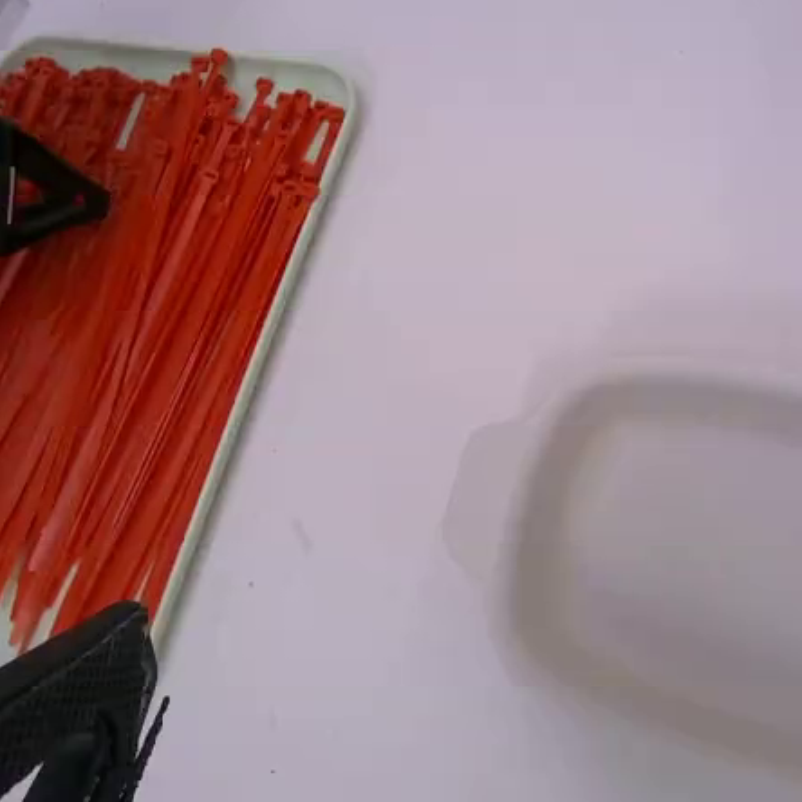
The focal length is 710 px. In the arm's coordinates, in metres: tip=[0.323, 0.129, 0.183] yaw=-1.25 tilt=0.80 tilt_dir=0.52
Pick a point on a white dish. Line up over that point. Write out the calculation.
White dish: at (533, 533)
Where the gripper would land: (601, 623)
Error right in the image ≈ -0.024 m
Error up in the image ≈ 0.035 m
Image right, in the arm's axes = (cos(yaw), sin(yaw)) = (cos(-1.25), sin(-1.25)) = (0.315, -0.949)
Image up, in the arm's axes = (-sin(yaw), cos(yaw)) = (0.949, 0.315)
Move = error right · image right + error up · image up = -0.024 · (0.315, -0.949) + 0.035 · (0.949, 0.315) = (0.026, 0.034) m
Goal = tip + move = (0.323, 0.129) + (0.026, 0.034) = (0.349, 0.163) m
Length of the move = √(0.026² + 0.034²) = 0.043 m
Already lined up (within 0.02 m)? 0.043 ≥ 0.02, so no
